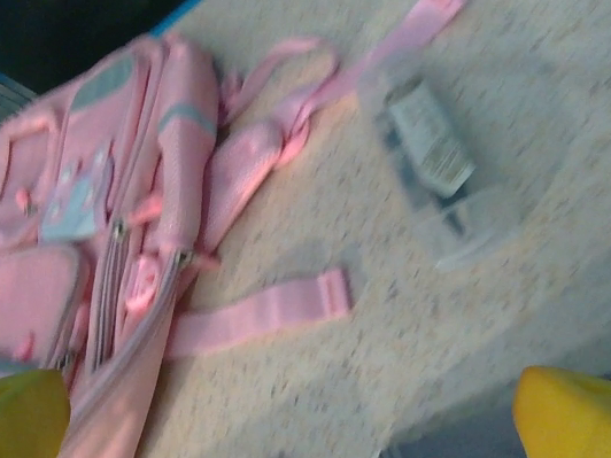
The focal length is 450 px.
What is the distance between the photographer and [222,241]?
31.0 centimetres

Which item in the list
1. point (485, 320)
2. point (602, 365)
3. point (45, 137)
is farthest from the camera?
point (45, 137)

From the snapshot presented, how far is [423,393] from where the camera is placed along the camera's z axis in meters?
0.205

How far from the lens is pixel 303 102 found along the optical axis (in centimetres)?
28.4

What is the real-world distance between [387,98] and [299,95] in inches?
2.51

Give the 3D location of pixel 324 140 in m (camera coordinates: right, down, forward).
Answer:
(0.012, -0.056, 0.287)

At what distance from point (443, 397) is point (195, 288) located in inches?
7.03

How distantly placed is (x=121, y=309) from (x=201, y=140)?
0.121 meters

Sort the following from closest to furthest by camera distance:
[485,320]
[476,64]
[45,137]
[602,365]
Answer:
[602,365]
[485,320]
[476,64]
[45,137]

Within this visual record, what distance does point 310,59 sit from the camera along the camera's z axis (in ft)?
1.049

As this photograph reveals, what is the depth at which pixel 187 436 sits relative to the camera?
0.272 m

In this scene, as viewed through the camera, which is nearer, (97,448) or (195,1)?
(97,448)

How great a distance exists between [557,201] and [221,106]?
24.0 cm

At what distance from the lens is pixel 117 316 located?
0.917ft

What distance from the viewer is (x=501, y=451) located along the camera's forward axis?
0.173 meters

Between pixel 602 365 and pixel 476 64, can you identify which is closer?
pixel 602 365

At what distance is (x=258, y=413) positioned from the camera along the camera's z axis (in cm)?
25.0

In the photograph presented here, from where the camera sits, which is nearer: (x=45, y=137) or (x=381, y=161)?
(x=381, y=161)

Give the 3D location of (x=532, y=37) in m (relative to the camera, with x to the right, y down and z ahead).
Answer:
(0.115, -0.098, 0.231)

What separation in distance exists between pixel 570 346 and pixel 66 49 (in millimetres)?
584

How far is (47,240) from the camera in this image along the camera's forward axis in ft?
1.155

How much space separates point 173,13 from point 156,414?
1.386ft

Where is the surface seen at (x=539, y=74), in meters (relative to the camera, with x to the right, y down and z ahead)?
(0.114, -0.076, 0.223)
